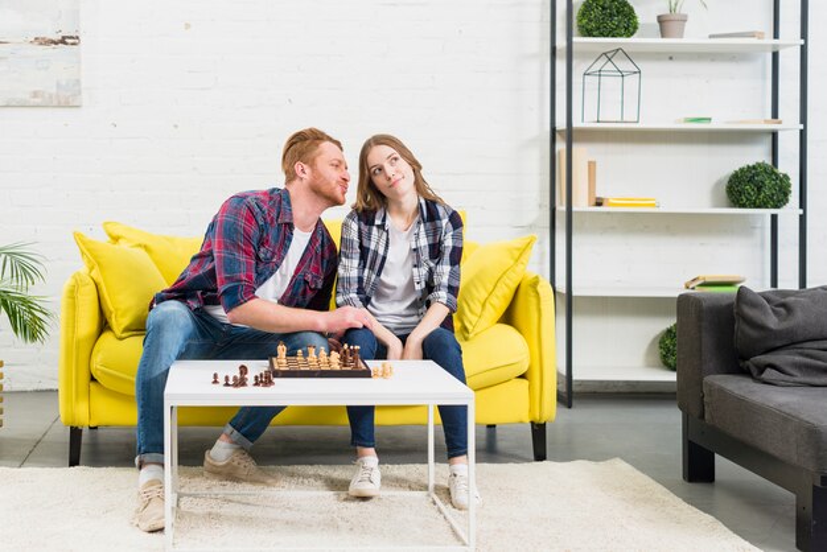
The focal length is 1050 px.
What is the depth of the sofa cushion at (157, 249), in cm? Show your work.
Edge pixels: (102, 228), (200, 246)
Actual size ≈ 34.0 cm
Size in the image = sqrt((200 - 102)^2 + (246 - 228)^2) = 100 px
Distance from the camera = focal length * actual size / size in the image = 1050 * 34.0 / 100 = 357.0 cm
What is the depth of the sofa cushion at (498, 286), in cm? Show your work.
Edge pixels: (535, 235), (460, 340)
Actual size ≈ 42.2 cm
Size in the image = sqrt((535 - 460)^2 + (340 - 235)^2) = 129 px
Distance from the camera = focal length * actual size / size in the image = 1050 * 42.2 / 129 = 343.5 cm
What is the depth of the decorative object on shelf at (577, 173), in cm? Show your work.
Edge pixels: (573, 146), (573, 206)
Actual size ≈ 25.7 cm
Size in the image = 206 - 146 = 60 px
Distance from the camera = focal length * actual size / size in the image = 1050 * 25.7 / 60 = 449.8 cm
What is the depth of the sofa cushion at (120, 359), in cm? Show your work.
Edge pixels: (137, 335), (126, 396)
Actual size ≈ 18.3 cm
Size in the image = sqrt((137 - 126)^2 + (396 - 335)^2) = 62 px
Distance from the camera = focal length * actual size / size in the image = 1050 * 18.3 / 62 = 309.9 cm
